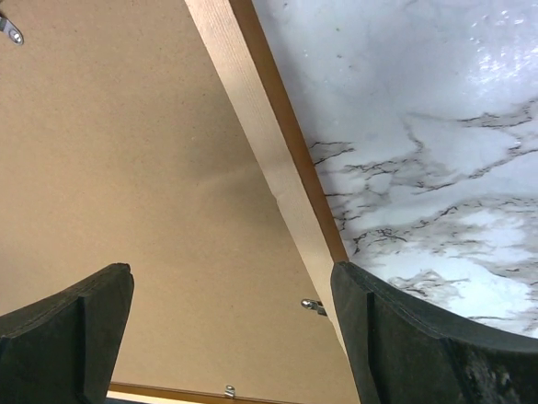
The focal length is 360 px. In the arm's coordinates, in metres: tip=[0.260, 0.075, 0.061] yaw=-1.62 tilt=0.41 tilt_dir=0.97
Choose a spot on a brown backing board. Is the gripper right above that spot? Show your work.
Brown backing board: pixel (101, 152)
Spot straight below the gripper: (258, 222)
Gap right in the image ≈ -0.080 m
Gap up in the image ≈ 0.026 m
Image right, in the arm's axes = (cos(yaw), sin(yaw)) = (cos(-1.62), sin(-1.62)) = (-0.049, -0.999)
Image up, in the arm's axes = (-sin(yaw), cos(yaw)) = (0.999, -0.049)
Move = gap right × image right + gap up × image up = -0.080 × (-0.049, -0.999) + 0.026 × (0.999, -0.049) = (0.030, 0.079) m
Target = tip + move = (0.260, 0.075) + (0.030, 0.079) = (0.290, 0.154) m
Length of the move = √(0.030² + 0.079²) = 0.085 m
Lined up (within 0.02 m)? 0.085 ≥ 0.02, so no
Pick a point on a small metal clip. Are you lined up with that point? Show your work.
Small metal clip: pixel (3, 25)
Spot straight below the gripper: (258, 222)
Gap right in the image ≈ -0.126 m
Gap up in the image ≈ 0.079 m
Image right, in the arm's axes = (cos(yaw), sin(yaw)) = (cos(-1.62), sin(-1.62)) = (-0.049, -0.999)
Image up, in the arm's axes = (-sin(yaw), cos(yaw)) = (0.999, -0.049)
Move = gap right × image right + gap up × image up = -0.126 × (-0.049, -0.999) + 0.079 × (0.999, -0.049) = (0.085, 0.122) m
Target = tip + move = (0.260, 0.075) + (0.085, 0.122) = (0.345, 0.197) m
Length of the move = √(0.085² + 0.122²) = 0.149 m
Lined up (within 0.02 m)? 0.149 ≥ 0.02, so no
